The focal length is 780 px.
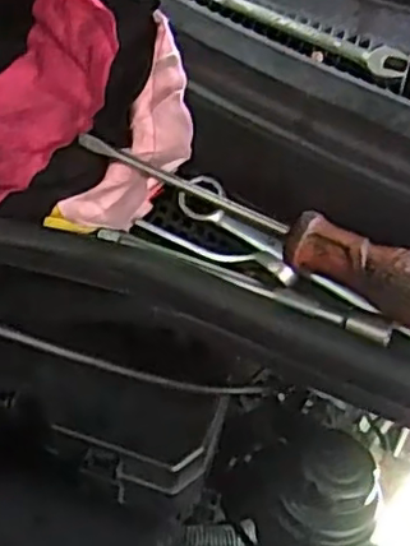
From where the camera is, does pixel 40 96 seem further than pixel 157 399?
No

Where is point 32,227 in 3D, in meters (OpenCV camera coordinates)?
(-0.087, -0.023, 0.389)

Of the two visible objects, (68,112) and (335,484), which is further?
(335,484)

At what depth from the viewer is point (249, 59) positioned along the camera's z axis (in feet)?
1.25

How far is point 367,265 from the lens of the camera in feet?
1.08

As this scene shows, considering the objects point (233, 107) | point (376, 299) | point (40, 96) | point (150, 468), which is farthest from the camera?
point (150, 468)

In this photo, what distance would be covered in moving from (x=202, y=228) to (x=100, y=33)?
4.56 inches

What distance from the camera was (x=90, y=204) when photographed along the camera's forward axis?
39.5 centimetres

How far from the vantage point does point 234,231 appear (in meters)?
0.38

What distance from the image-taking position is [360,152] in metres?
0.36

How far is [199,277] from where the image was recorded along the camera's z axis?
14.08 inches

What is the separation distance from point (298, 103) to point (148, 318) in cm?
12.6

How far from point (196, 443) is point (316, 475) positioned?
3.34 inches

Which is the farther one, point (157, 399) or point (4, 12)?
point (157, 399)

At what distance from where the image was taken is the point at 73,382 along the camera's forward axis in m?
0.55

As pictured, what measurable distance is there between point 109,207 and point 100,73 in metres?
0.07

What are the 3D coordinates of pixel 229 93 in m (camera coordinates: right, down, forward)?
(0.012, -0.089, 0.381)

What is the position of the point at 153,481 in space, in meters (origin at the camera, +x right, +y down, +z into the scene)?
(-0.035, 0.140, 0.529)

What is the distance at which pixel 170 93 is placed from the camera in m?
0.38

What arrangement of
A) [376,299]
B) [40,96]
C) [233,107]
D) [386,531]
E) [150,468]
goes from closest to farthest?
1. [376,299]
2. [233,107]
3. [40,96]
4. [150,468]
5. [386,531]

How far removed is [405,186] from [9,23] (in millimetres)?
260

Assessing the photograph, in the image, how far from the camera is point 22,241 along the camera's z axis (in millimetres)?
388

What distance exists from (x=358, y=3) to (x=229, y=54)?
0.333 ft
